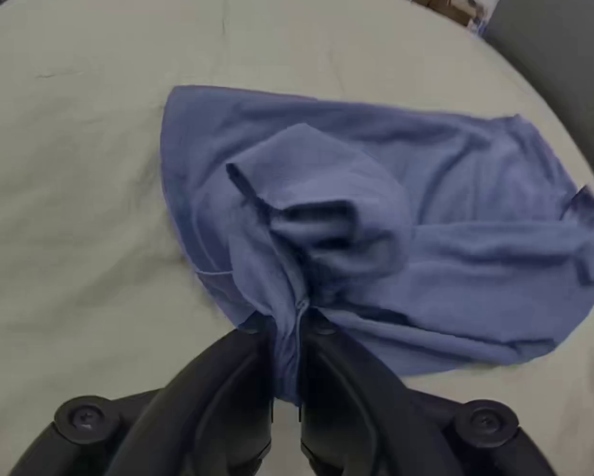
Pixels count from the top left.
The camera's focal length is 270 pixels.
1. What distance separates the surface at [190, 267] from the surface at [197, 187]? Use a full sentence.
Measured point to point, the surface at [190, 267] and the surface at [197, 187] are 2.1 inches apart.
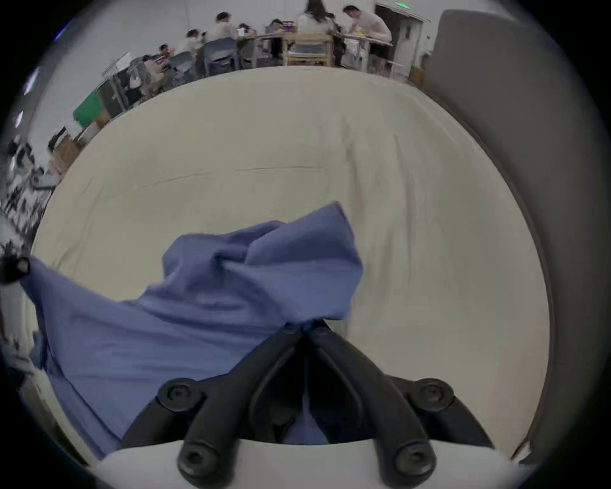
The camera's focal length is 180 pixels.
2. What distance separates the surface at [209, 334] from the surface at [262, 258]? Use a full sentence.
Measured point to point, the surface at [209, 334] and the surface at [262, 258] are 3.9 inches apart.
